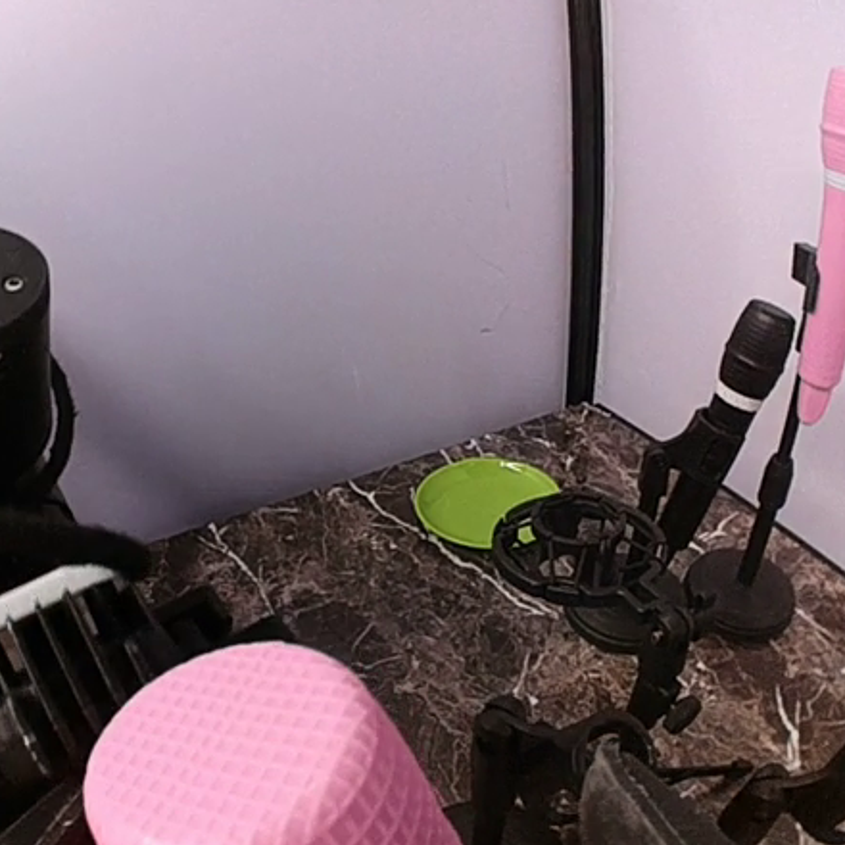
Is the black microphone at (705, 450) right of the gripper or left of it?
Right, no doubt.
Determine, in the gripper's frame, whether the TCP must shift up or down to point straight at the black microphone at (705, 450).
Go down.
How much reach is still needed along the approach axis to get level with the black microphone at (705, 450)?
Approximately 32.1 centimeters.
